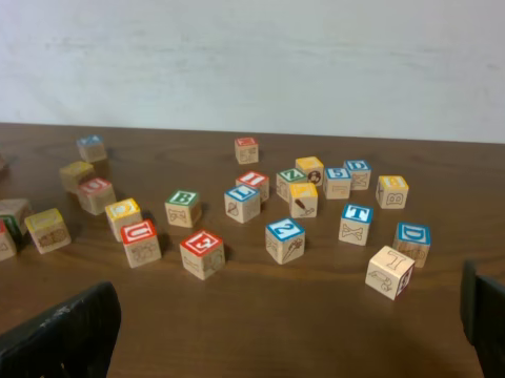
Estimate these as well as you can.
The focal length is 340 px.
<question>fingertips to the red-lettered cube seen at column 201, row 247, forward component along the gripper's pointing direction only?</question>
<answer>19.1 centimeters</answer>
<question>Are my fingertips within 50 centimeters of the yellow-topped cube seen at column 302, row 190? Reply YES or NO.</question>
<answer>YES</answer>
<question>Please find the distance between the blue-lettered cube seen at column 358, row 214 and the gripper's fingertips.</question>
<answer>27.7 centimeters</answer>
<question>With respect to the gripper, is the red-lettered cube seen at column 201, row 247 located on the left or on the right?</question>
<answer>left</answer>
